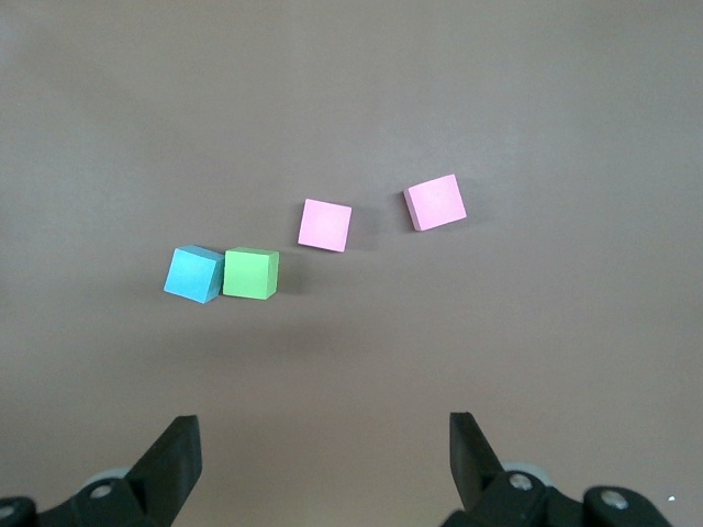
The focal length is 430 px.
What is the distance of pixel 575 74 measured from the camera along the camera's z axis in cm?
58.6

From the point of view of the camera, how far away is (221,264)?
1.918 feet

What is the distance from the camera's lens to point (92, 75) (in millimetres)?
599

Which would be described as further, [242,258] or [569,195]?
[569,195]

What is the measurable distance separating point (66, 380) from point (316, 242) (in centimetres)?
45.6

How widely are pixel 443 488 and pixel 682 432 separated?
0.374 meters

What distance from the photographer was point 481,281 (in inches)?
24.50

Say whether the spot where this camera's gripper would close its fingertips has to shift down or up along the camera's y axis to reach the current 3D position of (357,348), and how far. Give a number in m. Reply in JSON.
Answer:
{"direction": "down", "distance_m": 0.065}

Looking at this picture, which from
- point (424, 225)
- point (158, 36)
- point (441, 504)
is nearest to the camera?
point (424, 225)

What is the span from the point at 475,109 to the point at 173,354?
1.872ft

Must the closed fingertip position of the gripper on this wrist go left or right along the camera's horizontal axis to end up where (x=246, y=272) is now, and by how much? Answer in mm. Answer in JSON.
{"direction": "left", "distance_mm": 131}

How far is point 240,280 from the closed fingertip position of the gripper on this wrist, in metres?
0.426

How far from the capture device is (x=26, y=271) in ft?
2.073

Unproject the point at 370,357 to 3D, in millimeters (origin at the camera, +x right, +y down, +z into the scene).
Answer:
(25, 138, 638)

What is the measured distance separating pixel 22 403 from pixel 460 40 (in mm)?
850

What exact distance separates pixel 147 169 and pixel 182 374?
310 mm

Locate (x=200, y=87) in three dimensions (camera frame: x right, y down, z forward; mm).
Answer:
(-217, -252, 599)

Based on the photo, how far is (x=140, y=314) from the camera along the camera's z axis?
63.6 cm

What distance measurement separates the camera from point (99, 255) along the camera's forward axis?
0.628 m

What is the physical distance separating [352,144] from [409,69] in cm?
12.9

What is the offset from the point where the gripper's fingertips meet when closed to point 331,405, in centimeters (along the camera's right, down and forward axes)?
(-2.4, 15.4, 48.3)

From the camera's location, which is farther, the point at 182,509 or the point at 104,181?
the point at 182,509

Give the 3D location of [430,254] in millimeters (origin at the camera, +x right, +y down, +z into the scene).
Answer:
(111, -16, 619)

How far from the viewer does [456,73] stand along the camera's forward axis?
590 millimetres

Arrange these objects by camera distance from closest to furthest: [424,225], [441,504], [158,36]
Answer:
1. [424,225]
2. [158,36]
3. [441,504]

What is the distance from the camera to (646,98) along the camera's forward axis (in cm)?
58.8
